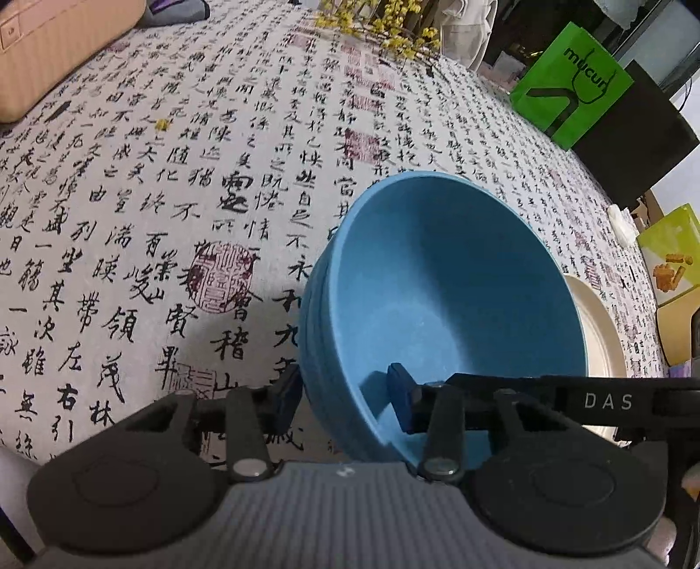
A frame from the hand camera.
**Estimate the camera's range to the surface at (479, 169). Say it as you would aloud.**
three hundred ninety-one millimetres

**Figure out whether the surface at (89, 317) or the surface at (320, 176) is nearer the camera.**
the surface at (89, 317)

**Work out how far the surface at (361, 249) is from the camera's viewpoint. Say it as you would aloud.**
one hundred forty-eight millimetres

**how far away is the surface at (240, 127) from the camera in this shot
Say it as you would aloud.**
two hundred seventy-nine millimetres

